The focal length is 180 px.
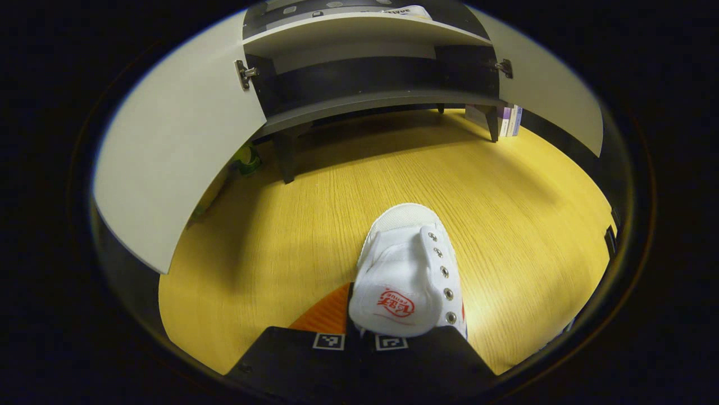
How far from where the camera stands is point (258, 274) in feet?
0.605

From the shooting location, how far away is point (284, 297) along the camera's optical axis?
0.530ft

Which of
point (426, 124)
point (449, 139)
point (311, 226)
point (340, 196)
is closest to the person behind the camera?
point (311, 226)

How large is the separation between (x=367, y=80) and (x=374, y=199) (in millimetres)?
407

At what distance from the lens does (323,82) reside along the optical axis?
0.377m

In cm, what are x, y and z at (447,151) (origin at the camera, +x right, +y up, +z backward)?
(17.2, 11.5, -30.1)

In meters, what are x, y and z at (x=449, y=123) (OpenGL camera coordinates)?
(0.247, 0.250, -0.398)

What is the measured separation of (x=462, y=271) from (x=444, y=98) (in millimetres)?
277

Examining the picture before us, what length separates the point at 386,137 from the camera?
1.208 ft

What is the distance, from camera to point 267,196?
0.290 meters

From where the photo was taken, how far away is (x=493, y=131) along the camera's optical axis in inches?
11.44

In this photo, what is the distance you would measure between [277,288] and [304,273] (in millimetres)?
41

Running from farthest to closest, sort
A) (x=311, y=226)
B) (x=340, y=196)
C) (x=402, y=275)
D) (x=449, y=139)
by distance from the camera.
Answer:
1. (x=449, y=139)
2. (x=340, y=196)
3. (x=311, y=226)
4. (x=402, y=275)

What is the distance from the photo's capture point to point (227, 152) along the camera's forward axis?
0.414 ft

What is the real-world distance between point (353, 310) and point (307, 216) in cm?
17.3

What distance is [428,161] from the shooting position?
0.286 meters

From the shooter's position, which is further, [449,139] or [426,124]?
[426,124]

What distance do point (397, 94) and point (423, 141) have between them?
14.2 cm

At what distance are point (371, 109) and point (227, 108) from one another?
46.8 cm

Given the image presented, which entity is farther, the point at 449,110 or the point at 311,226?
the point at 449,110

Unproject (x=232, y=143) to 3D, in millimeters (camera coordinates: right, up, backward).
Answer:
(-124, 67, -134)

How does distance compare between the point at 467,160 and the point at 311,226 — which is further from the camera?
the point at 467,160

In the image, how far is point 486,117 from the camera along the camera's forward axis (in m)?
0.274
